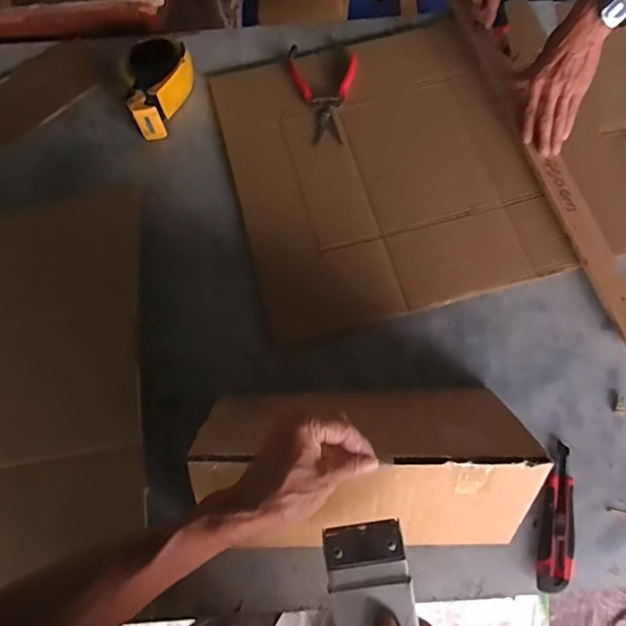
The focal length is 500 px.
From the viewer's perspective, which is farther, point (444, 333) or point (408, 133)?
point (408, 133)

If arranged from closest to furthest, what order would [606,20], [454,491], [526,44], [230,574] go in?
[454,491]
[230,574]
[606,20]
[526,44]

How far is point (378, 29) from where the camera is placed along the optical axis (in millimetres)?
884

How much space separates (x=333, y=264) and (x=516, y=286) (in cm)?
26.4

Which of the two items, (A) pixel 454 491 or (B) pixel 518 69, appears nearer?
(A) pixel 454 491

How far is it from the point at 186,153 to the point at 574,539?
2.557 ft

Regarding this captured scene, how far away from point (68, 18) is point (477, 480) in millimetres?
932

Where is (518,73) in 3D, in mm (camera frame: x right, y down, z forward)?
(338, -393, 827)

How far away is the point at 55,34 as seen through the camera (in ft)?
2.790

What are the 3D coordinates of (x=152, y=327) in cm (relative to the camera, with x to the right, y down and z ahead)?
(-22.3, 2.0, 70.0)

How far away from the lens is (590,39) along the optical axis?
0.706 m

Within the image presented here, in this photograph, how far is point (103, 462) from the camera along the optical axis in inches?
25.09

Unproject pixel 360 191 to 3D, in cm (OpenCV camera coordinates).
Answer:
(7.3, -18.9, 78.3)

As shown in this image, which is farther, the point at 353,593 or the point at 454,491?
the point at 454,491

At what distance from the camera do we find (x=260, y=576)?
617 millimetres

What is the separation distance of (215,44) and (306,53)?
16.2 cm

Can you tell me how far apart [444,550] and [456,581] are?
4.1 cm

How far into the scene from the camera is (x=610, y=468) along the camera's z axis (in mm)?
642

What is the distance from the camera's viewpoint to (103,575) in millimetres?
358

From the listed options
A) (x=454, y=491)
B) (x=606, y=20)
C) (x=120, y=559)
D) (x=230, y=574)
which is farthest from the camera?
(x=606, y=20)

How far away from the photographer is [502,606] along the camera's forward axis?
4.053 ft

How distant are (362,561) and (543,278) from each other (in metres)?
0.495

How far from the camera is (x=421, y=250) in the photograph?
0.739m
